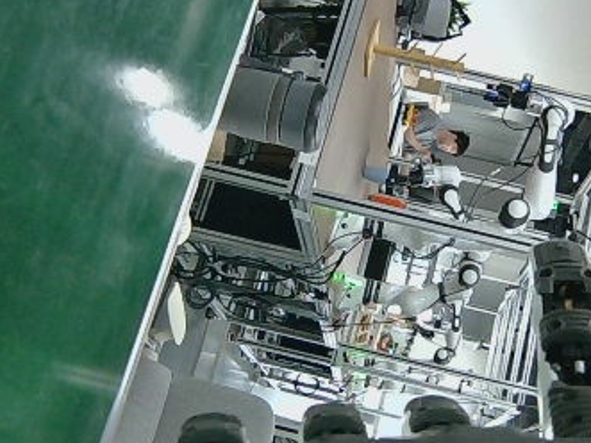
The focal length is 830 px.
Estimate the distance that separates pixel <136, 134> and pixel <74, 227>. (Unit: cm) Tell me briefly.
A straight line from pixel <136, 134> to pixel <74, 227> would be 3.6 cm long.
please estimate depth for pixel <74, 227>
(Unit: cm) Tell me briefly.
Along the camera's viewing axis, pixel <74, 227> is 20.3 cm out.
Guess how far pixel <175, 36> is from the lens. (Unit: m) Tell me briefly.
Pixel <175, 36> lies at roughly 0.239 m from the camera.
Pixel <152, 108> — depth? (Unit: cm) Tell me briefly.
In camera coordinates, pixel <152, 108> has a depth of 23.5 cm.
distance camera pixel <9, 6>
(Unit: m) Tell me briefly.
In this image, the depth of pixel <9, 6> is roughly 0.154 m.
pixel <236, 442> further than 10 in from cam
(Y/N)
N
